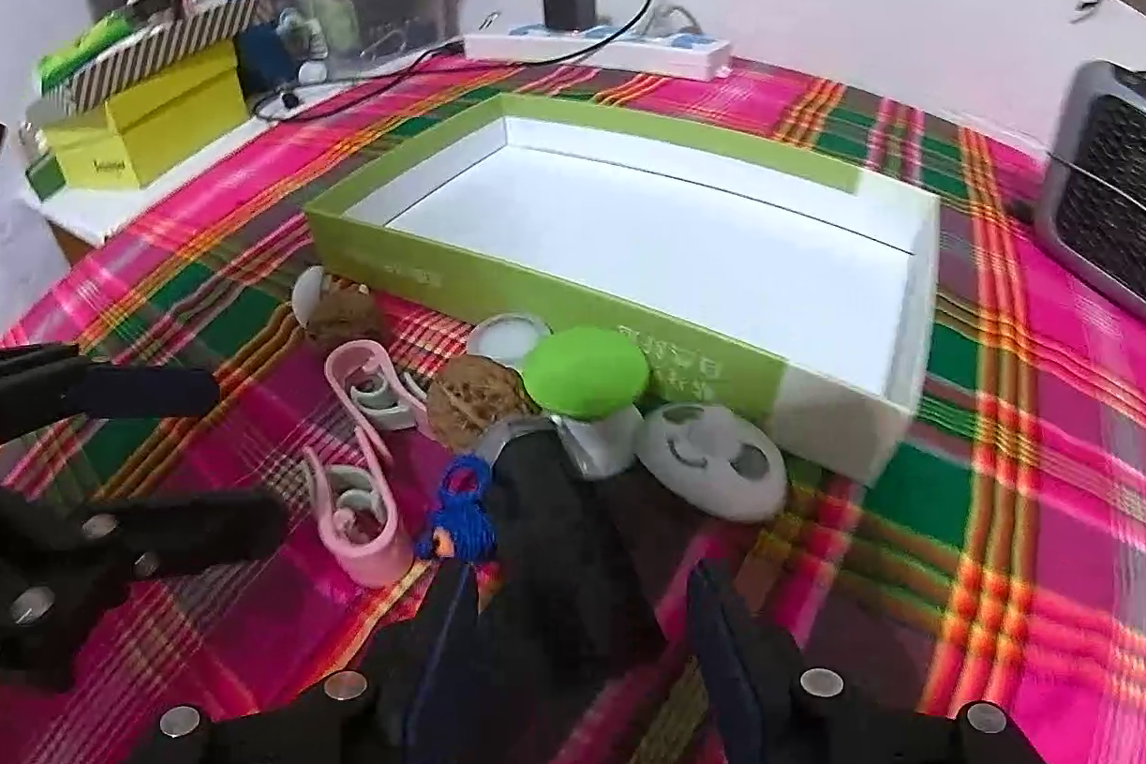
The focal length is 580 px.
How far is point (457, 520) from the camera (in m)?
0.14
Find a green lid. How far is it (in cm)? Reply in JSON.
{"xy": [587, 373], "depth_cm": 15.3}
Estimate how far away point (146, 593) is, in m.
0.14
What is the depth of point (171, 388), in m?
0.17
